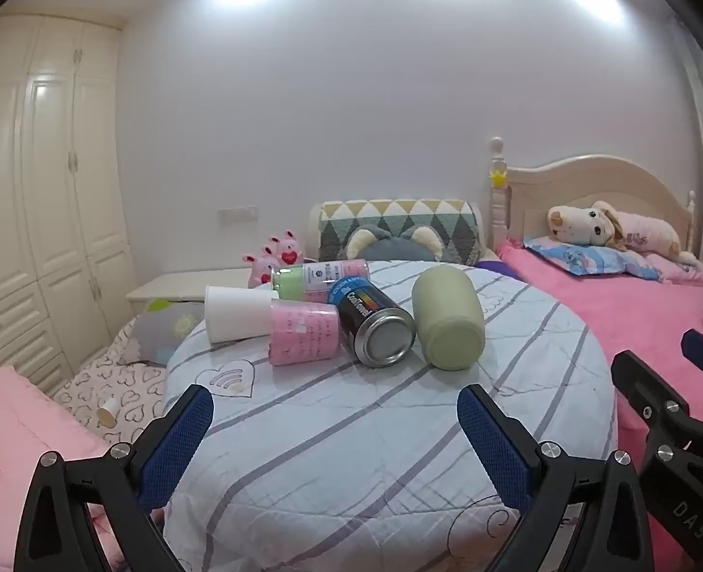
Give a pixel on a green cup, and its distance along the optical axis in m.
Answer:
(x=447, y=317), 0.254 m
Is the spot at (x=177, y=264) farther from the camera than the spot at (x=390, y=133), or is it the other way around?
Answer:
spot at (x=177, y=264)
How much distance separates the camera from the spot at (x=279, y=201)? (Unit: m) Digits only.
Answer:
1.397
Does the photo show a striped quilt?
Answer:
yes
Checking: how far is the toppled spray can from my camera right now? (Unit: m) Digits only.
Answer:
0.263
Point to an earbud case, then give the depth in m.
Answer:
earbud case not visible
